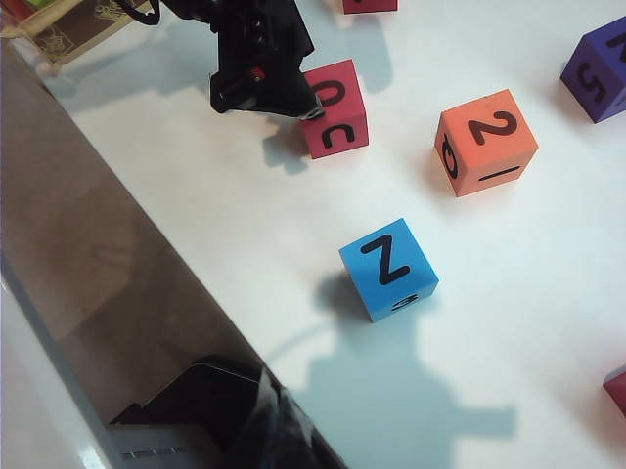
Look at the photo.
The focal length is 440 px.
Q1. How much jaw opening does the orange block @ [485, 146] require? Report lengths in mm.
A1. 65 millimeters

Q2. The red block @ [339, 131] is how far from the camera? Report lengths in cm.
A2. 35.1 centimeters

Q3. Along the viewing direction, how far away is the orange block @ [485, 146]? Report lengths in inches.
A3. 12.2 inches

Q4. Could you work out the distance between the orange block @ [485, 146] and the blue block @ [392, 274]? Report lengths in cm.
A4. 11.2 centimeters

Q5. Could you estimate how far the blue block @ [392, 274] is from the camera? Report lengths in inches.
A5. 11.6 inches

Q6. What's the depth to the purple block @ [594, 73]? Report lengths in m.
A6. 0.333 meters

